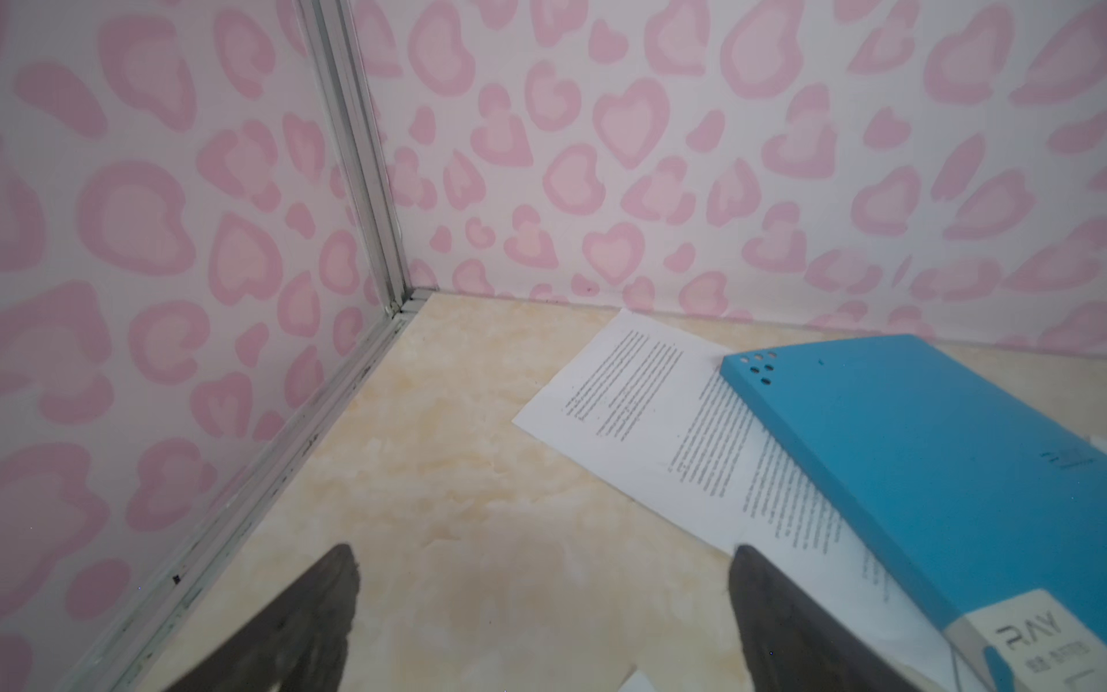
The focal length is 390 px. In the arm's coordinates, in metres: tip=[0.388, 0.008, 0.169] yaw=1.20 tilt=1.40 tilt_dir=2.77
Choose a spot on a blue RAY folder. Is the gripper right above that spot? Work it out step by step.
Blue RAY folder: at (966, 488)
Going straight down, the gripper lands: below the image
Gap right in the image ≈ 0.299 m
Gap up in the image ≈ 0.111 m
Image right, in the arm's axes = (cos(yaw), sin(yaw)) = (cos(1.20), sin(1.20)) = (0.362, 0.932)
Image up, in the arm's axes = (-sin(yaw), cos(yaw)) = (-0.932, 0.362)
Move = gap right × image right + gap up × image up = 0.299 × (0.362, 0.932) + 0.111 × (-0.932, 0.362) = (0.005, 0.319) m
Target = tip + move = (0.388, 0.008) + (0.005, 0.319) = (0.393, 0.327) m
Length of the move = √(0.005² + 0.319²) = 0.319 m
Lined up (within 0.02 m)? 0.319 ≥ 0.02, so no
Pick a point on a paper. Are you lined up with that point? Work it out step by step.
Paper: at (640, 412)
Going straight down, the gripper lands: below the image
Gap right in the image ≈ 0.094 m
Gap up in the image ≈ 0.199 m
Image right, in the arm's axes = (cos(yaw), sin(yaw)) = (cos(1.20), sin(1.20)) = (0.362, 0.932)
Image up, in the arm's axes = (-sin(yaw), cos(yaw)) = (-0.932, 0.362)
Move = gap right × image right + gap up × image up = 0.094 × (0.362, 0.932) + 0.199 × (-0.932, 0.362) = (-0.151, 0.160) m
Target = tip + move = (0.388, 0.008) + (-0.151, 0.160) = (0.237, 0.168) m
Length of the move = √((-0.151)² + 0.160²) = 0.220 m
Lined up (within 0.02 m)? 0.220 ≥ 0.02, so no
